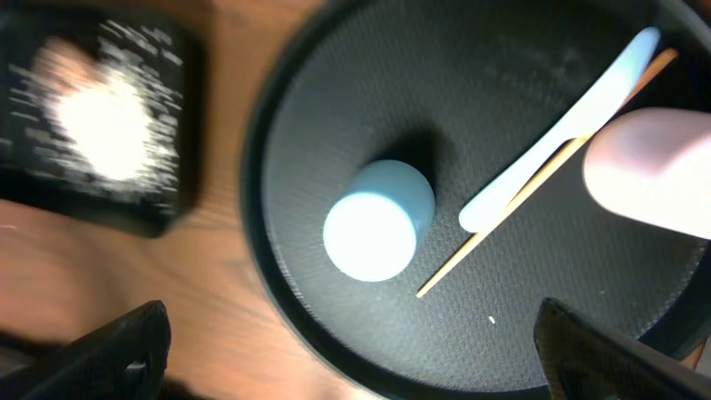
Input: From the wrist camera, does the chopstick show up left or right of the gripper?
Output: right
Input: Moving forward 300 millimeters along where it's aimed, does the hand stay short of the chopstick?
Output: no
